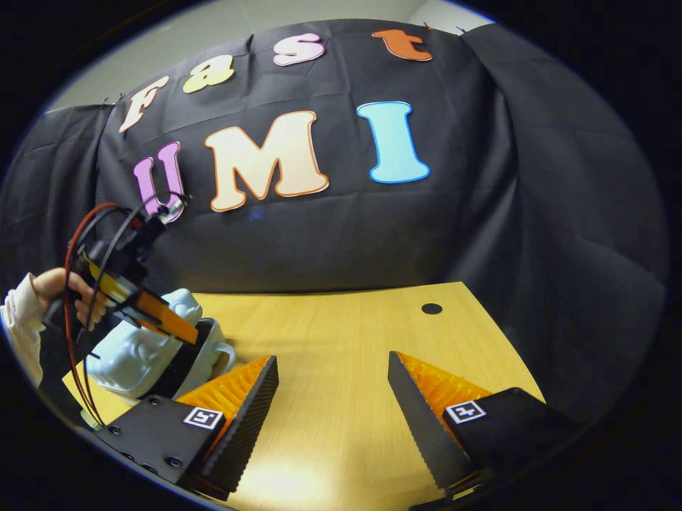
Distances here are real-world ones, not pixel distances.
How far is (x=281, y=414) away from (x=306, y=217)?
557 millimetres

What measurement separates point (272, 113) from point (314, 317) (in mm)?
705

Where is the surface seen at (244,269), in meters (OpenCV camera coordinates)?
(-0.323, 0.051, 0.715)

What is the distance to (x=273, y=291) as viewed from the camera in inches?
29.11

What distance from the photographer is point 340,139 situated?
565mm

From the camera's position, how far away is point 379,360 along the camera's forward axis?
16.05 inches

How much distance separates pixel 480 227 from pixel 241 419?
0.749m

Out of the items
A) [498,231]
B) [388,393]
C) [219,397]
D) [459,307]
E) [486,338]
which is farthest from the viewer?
[498,231]

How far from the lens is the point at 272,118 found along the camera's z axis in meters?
0.550

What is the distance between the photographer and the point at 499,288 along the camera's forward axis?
0.654 metres

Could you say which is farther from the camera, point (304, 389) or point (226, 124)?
point (226, 124)

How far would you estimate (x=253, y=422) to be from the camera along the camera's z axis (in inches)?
2.95

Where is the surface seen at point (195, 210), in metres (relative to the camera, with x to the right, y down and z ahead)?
(-0.484, -0.177, 0.634)

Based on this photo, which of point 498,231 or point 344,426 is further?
point 498,231

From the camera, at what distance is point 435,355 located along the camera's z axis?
0.390 metres

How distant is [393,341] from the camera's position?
460 millimetres

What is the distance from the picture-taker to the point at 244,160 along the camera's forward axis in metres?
0.588

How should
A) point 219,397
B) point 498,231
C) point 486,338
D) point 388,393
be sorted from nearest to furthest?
point 219,397 → point 388,393 → point 486,338 → point 498,231

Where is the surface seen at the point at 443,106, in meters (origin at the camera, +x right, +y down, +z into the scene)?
(0.316, -0.512, 0.487)

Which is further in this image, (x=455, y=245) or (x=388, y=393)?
(x=455, y=245)

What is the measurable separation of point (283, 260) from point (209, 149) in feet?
1.637

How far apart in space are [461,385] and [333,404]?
314 millimetres

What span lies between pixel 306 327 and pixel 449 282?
477 mm
